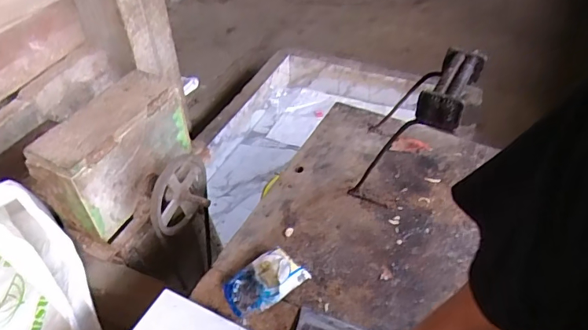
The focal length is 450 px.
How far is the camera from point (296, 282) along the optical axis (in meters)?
0.73

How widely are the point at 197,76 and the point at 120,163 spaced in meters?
1.89

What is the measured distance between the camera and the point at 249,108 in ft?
7.53

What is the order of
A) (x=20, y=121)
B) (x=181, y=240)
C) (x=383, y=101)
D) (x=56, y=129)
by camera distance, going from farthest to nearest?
(x=383, y=101), (x=20, y=121), (x=181, y=240), (x=56, y=129)

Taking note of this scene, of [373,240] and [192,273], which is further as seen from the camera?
[192,273]

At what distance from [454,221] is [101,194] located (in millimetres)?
741

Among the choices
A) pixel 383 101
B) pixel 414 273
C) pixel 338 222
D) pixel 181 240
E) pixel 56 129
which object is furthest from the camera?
pixel 383 101

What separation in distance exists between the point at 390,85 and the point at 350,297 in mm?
1807

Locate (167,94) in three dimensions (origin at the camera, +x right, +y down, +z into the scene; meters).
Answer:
(-0.308, -0.172, 1.098)

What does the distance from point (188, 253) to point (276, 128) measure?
123.6 cm

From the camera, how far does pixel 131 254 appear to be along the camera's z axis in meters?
1.09

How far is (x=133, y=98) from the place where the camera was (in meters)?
1.05

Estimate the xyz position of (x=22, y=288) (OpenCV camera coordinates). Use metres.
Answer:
(-0.620, 0.282, 1.025)

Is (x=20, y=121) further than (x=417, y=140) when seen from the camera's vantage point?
Yes

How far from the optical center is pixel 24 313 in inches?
39.07

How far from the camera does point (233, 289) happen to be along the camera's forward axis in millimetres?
731

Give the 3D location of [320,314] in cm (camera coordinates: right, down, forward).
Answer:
(4.2, 23.7, 71.2)

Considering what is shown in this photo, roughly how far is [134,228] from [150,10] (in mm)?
1142

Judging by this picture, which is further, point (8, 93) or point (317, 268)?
point (8, 93)

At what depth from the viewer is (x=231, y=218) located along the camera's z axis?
196.8cm

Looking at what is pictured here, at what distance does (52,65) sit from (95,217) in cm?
105.8

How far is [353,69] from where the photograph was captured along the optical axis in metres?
2.42

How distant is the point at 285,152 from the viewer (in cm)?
231.5
